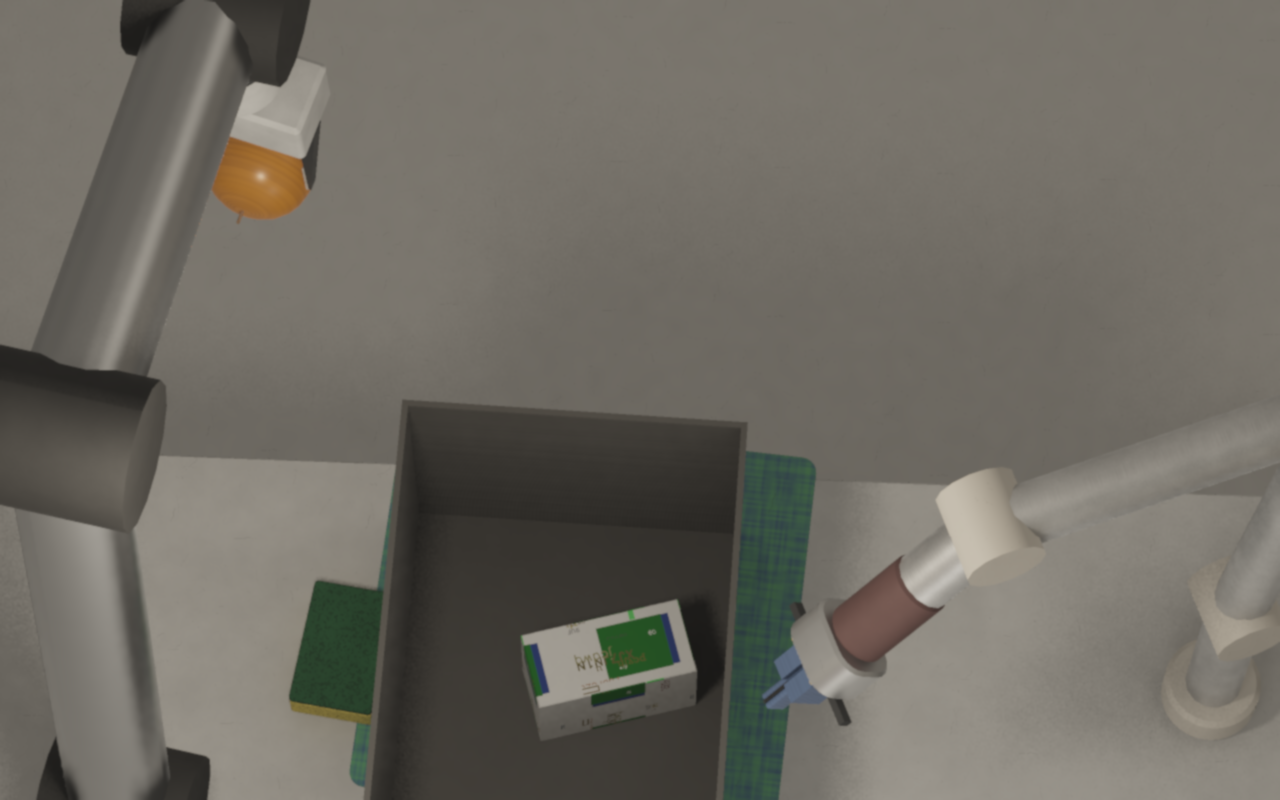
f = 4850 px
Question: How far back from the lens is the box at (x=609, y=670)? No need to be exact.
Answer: Depth: 3.7 m.

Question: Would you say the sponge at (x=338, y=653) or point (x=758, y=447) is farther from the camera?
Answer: Point (x=758, y=447) is farther.

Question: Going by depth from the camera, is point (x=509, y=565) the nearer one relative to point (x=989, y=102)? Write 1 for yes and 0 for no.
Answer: 1

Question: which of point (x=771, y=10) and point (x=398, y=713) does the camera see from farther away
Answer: Looks like point (x=771, y=10).

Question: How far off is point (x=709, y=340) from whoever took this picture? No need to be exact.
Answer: Maybe 4.7 m.

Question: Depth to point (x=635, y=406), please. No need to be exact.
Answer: The depth is 4.6 m.

